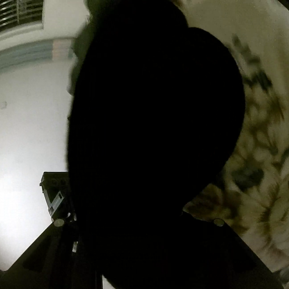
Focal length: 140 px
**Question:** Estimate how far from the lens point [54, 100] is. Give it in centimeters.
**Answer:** 142.6

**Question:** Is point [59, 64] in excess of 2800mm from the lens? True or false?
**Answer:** False.

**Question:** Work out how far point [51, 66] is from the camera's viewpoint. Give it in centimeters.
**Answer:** 133.3

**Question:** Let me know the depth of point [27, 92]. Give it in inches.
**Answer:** 46.7

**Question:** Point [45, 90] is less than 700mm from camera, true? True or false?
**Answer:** False.

